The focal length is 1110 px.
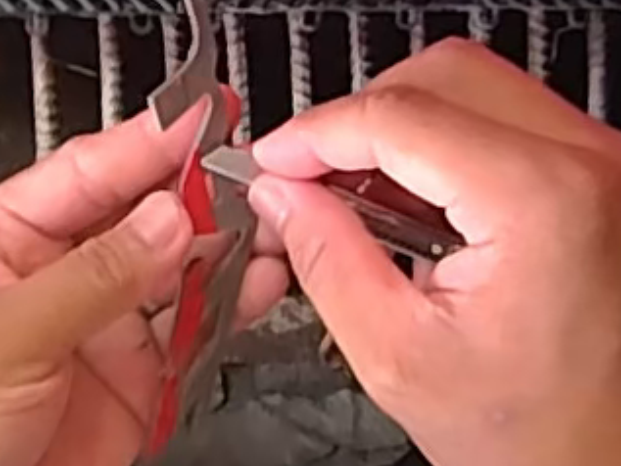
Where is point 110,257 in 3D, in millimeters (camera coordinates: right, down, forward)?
(-53, 6, 291)

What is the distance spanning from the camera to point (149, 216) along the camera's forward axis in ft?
0.98

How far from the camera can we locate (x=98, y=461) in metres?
0.32

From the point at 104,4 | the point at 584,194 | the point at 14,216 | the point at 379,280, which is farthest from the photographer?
the point at 104,4

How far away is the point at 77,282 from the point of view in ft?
0.94

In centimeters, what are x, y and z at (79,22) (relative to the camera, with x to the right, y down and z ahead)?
(-16.6, -15.1, 79.4)

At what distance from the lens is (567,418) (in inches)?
10.16

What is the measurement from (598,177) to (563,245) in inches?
0.70

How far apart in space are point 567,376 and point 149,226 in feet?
0.38

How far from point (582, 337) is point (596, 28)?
2.127 ft

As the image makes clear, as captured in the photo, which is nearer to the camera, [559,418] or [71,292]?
[559,418]

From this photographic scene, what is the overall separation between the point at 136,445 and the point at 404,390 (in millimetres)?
98

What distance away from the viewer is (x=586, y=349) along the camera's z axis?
254 mm

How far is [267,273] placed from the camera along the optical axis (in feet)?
1.05

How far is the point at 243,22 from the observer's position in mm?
812

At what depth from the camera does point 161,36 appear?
0.81 m

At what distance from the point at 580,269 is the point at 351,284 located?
5.9cm

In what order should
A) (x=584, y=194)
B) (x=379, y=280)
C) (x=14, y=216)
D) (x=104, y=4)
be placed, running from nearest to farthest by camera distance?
(x=584, y=194) → (x=379, y=280) → (x=14, y=216) → (x=104, y=4)

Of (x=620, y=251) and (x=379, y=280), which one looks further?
(x=379, y=280)

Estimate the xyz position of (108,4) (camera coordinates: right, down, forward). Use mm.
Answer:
(-144, -163, 794)

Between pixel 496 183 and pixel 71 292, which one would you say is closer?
pixel 496 183

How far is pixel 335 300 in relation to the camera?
282 millimetres

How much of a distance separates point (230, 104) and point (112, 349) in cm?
8.2
